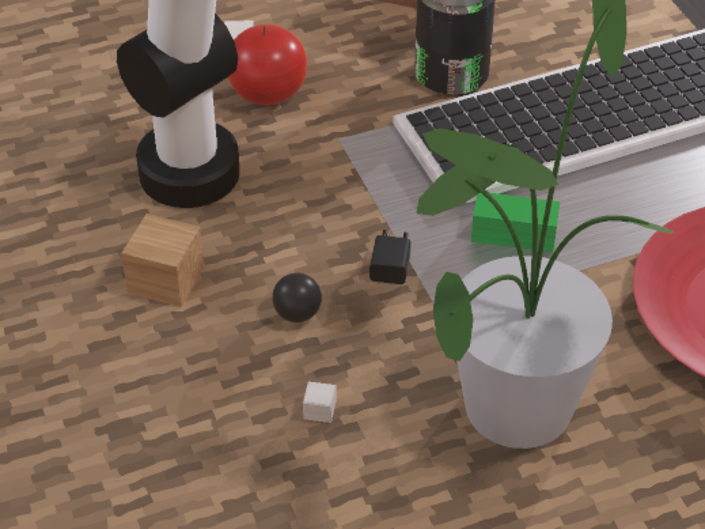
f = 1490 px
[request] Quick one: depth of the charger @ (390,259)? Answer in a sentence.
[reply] Along the camera's viewing axis, the charger @ (390,259) is 1.31 meters out.
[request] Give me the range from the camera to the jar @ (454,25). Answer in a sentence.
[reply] The camera sees the jar @ (454,25) at a depth of 1.43 meters.
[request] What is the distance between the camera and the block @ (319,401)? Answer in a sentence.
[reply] From where the picture was taken, the block @ (319,401) is about 1.20 meters away.
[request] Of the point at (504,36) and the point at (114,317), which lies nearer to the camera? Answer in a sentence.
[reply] Looking at the point at (504,36) and the point at (114,317), the camera sits closer to the point at (114,317).
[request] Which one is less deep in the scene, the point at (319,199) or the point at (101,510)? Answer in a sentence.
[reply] Between the point at (101,510) and the point at (319,199), the nearer to the camera turns out to be the point at (101,510).
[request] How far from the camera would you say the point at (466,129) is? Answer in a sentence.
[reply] The camera is separated from the point at (466,129) by 1.44 meters.
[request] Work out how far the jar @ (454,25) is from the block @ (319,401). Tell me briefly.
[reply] From the jar @ (454,25) to the block @ (319,401) it is 0.43 meters.
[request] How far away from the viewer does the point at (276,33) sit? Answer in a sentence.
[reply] By my estimate, the point at (276,33) is 1.45 meters from the camera.
